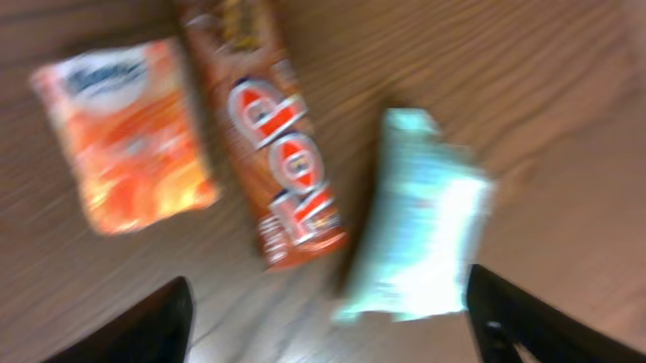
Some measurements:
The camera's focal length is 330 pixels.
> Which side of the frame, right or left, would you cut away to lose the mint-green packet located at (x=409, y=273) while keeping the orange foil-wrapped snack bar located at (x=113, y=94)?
Right
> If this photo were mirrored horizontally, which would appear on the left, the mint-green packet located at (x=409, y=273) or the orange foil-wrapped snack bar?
The mint-green packet
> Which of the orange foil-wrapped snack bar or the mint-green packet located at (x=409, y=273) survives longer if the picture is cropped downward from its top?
The mint-green packet
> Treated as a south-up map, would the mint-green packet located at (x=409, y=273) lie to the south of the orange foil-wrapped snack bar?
No
